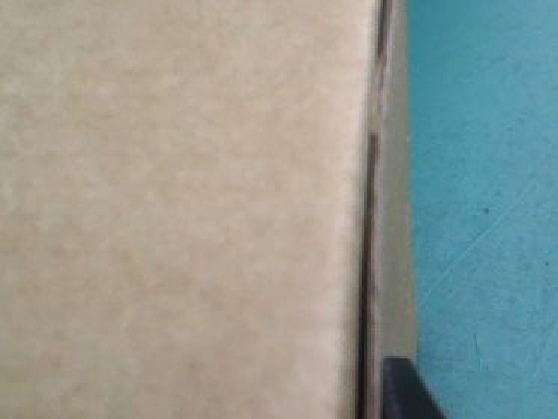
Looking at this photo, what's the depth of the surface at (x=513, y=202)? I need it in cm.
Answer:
29.0
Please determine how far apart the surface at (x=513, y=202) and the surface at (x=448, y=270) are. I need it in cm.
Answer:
4.0
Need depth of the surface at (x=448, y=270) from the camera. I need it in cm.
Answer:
28.2
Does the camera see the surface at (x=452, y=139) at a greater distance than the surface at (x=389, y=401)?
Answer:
Yes.
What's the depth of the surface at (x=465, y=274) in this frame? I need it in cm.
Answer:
28.0
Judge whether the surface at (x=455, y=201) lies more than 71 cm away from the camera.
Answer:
No.
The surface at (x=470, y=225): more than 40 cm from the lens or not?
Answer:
No.
